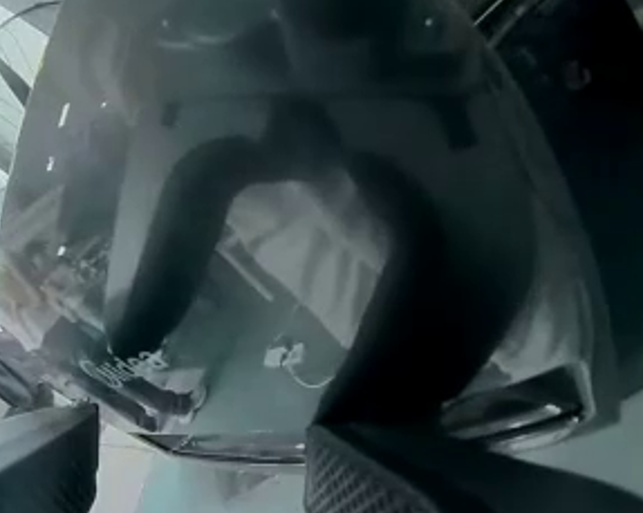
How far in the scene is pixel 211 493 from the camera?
107.6 centimetres

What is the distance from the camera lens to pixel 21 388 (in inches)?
78.26

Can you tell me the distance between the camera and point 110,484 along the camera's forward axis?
1.55m

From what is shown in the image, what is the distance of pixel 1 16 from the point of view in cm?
83.8

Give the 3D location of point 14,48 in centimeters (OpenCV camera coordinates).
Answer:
(-72.5, -54.6, 52.2)

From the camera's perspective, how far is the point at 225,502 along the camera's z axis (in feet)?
3.32

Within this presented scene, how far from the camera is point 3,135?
1.20 meters

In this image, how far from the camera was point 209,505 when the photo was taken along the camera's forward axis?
3.423 feet

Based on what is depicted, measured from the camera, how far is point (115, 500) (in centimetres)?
140.6

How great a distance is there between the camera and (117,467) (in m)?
1.64
